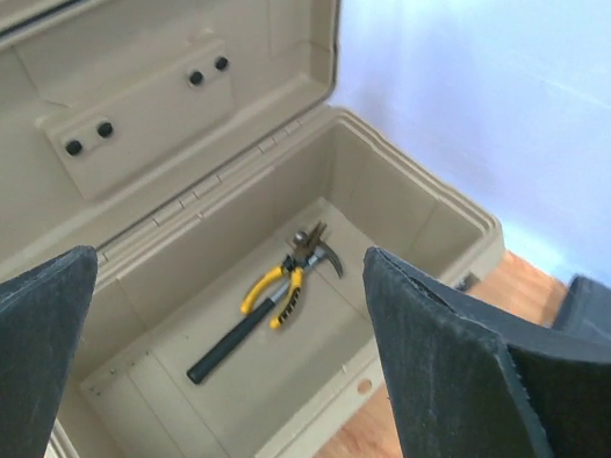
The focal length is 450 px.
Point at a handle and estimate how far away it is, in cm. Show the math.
Pixel: (231, 341)
Edges: (191, 379), (270, 300)
Span in the image = sqrt((270 - 191)**2 + (379 - 300)**2) = 112 px
Real span ~ 13.2 cm
Distance from the camera = focal length * real span / span in the image = 450 * 13.2 / 112 = 53.0 cm
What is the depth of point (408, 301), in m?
0.109
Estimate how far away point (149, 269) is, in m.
0.459
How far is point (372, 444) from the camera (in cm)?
49.5
